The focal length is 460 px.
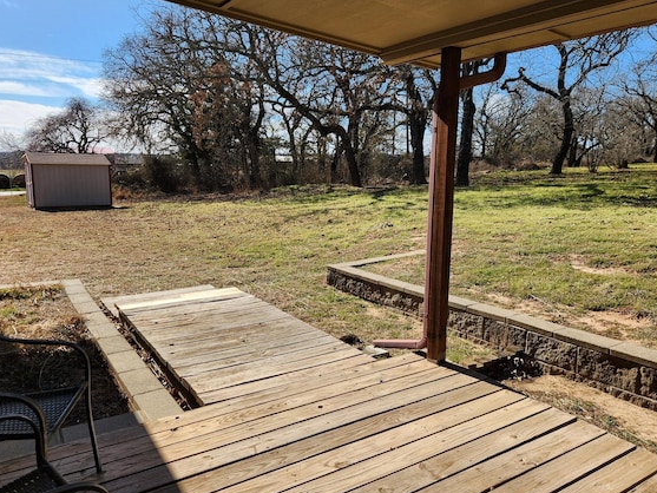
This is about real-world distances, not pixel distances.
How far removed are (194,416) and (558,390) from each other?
2.34m

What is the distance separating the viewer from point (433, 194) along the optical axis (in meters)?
2.90

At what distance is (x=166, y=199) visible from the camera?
670 inches

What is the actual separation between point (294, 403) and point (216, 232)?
767 centimetres

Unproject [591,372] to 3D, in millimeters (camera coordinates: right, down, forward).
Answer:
(1742, 831, 3149)

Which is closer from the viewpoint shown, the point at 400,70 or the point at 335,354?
the point at 335,354

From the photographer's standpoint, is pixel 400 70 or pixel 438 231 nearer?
pixel 438 231

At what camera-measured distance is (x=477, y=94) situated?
21.3 meters

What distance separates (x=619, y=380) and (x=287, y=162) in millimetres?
17812

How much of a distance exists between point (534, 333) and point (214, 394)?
2.37m

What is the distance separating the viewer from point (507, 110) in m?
24.2

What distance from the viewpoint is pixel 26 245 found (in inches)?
321

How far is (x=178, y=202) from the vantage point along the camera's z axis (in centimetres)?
1590

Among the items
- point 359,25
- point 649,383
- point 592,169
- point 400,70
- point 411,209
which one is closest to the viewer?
point 359,25

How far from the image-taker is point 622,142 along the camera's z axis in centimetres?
1918

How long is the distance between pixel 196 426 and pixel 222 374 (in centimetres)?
59

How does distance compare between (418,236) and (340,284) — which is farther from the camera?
(418,236)

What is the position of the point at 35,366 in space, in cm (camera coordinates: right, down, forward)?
(-204, 83, 321)

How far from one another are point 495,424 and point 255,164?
1735 centimetres

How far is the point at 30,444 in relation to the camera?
2291 millimetres

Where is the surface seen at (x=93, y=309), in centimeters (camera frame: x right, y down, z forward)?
(-220, 59, 431)

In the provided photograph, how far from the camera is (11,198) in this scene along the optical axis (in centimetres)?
1774

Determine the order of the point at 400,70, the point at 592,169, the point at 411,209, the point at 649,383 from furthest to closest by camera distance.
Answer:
1. the point at 592,169
2. the point at 400,70
3. the point at 411,209
4. the point at 649,383
